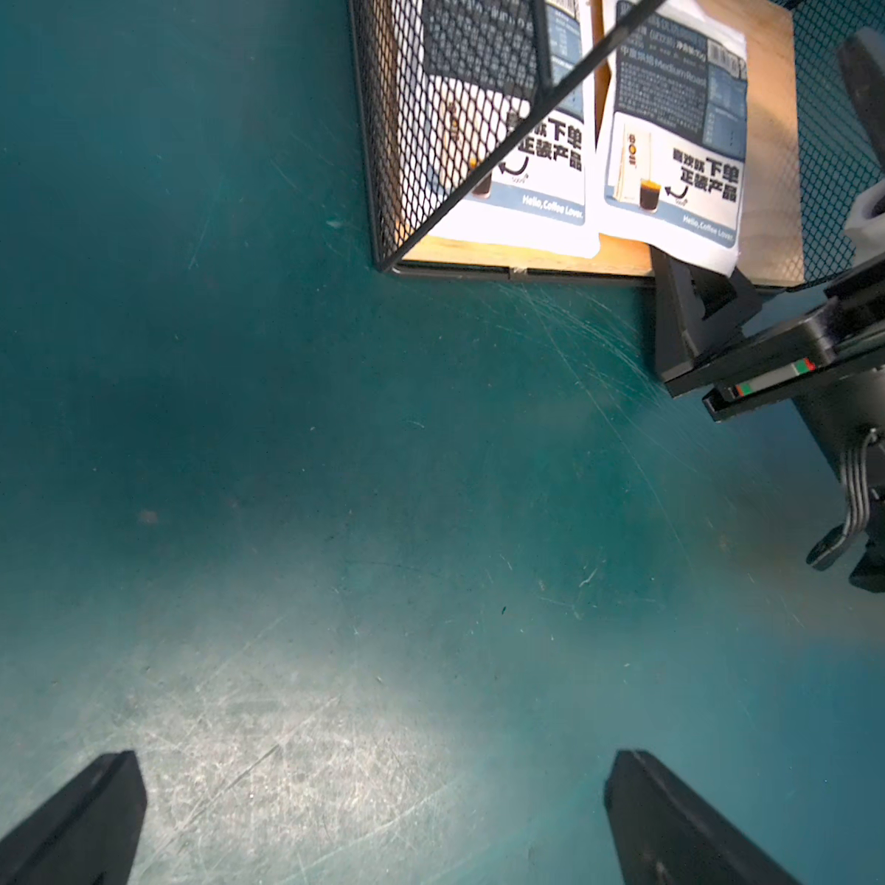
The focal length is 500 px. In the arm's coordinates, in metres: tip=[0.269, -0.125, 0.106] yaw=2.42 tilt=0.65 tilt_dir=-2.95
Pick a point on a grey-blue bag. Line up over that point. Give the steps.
Grey-blue bag: at (671, 146)
Going straight down, the gripper lands at: (270, 617)
Gap right in the picture ~ 0.187 m
Gap up in the picture ~ 0.195 m
Picture right, in the arm's axes = (cos(yaw), sin(yaw)) = (cos(2.42), sin(2.42)) = (-0.751, 0.661)
Picture up, in the arm's axes = (-sin(yaw), cos(yaw)) = (-0.661, -0.751)
Move = gap right * picture right + gap up * picture up = 0.187 * (-0.751, 0.661) + 0.195 * (-0.661, -0.751) = (-0.269, -0.023) m
Goal = tip + move = (0.269, -0.125) + (-0.269, -0.023) = (0.000, -0.148) m
Length of the move = sqrt((-0.269)**2 + (-0.023)**2) = 0.270 m
Lined up already (within 0.02 m)? 0.270 >= 0.02, so no
